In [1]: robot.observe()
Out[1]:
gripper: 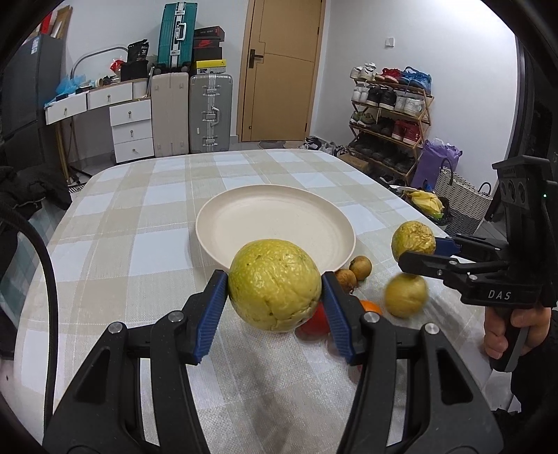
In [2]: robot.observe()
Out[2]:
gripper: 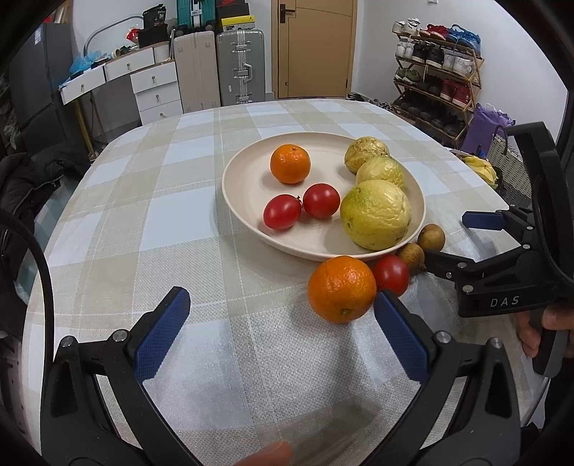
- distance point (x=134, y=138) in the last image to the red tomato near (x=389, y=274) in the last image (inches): 22.4
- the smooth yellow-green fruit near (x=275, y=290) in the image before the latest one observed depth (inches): 3.8
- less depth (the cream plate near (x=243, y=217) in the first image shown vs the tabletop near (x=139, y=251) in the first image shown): tabletop
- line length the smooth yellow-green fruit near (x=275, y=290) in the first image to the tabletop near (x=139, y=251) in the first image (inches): 10.1
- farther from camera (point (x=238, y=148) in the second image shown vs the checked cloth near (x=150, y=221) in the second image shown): point (x=238, y=148) in the second image shown
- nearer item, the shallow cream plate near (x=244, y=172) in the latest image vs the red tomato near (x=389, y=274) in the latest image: red tomato
